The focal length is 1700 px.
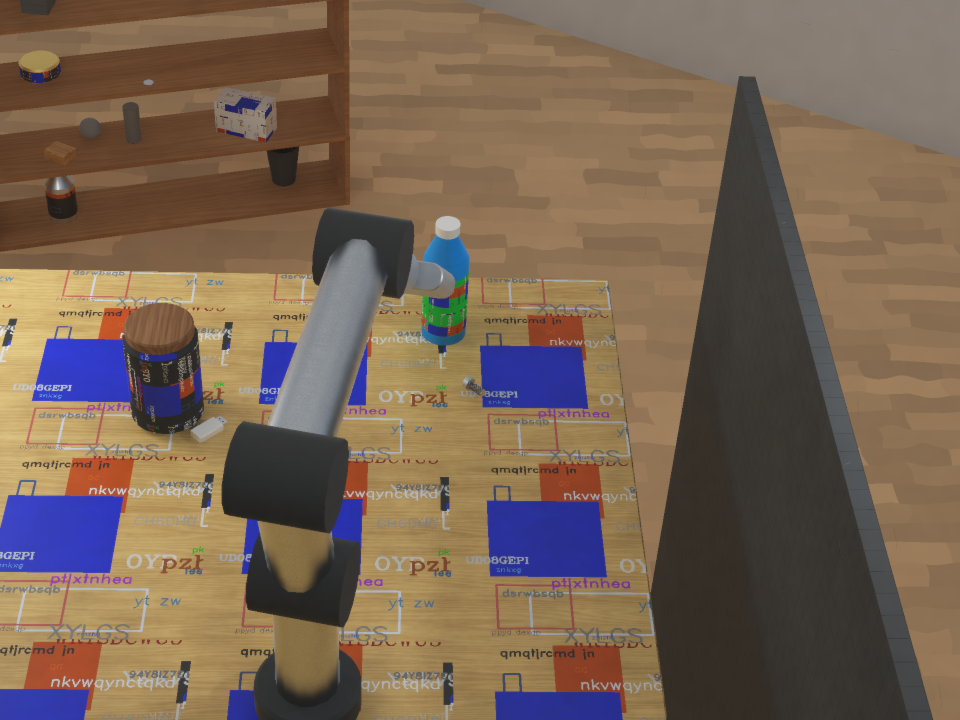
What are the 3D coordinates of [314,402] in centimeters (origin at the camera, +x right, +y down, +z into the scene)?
(-14.6, 3.8, 150.4)

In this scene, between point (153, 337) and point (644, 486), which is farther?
point (644, 486)

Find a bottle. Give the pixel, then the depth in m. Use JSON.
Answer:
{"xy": [451, 310], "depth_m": 2.125}

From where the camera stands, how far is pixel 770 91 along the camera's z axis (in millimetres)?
4378

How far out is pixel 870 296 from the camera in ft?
12.46

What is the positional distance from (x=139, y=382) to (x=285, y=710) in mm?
470

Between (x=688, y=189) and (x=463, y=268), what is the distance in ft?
6.79

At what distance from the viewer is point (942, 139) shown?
4.22 metres

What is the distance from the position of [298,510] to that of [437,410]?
65.8 centimetres

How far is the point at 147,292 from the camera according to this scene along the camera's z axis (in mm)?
2214

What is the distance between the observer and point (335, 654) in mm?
1666

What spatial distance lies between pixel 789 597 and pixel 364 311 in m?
0.54

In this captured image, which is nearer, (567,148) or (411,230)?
(411,230)

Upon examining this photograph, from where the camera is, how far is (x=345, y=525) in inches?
75.71

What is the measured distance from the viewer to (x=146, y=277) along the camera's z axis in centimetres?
223.7

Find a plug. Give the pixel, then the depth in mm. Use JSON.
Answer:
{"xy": [208, 429], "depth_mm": 2015}

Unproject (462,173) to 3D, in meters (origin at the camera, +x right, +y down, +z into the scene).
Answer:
(-0.042, -0.447, 4.078)

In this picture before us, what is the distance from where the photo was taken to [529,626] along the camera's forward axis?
1.83 metres

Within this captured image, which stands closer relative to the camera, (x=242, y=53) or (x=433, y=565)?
(x=433, y=565)
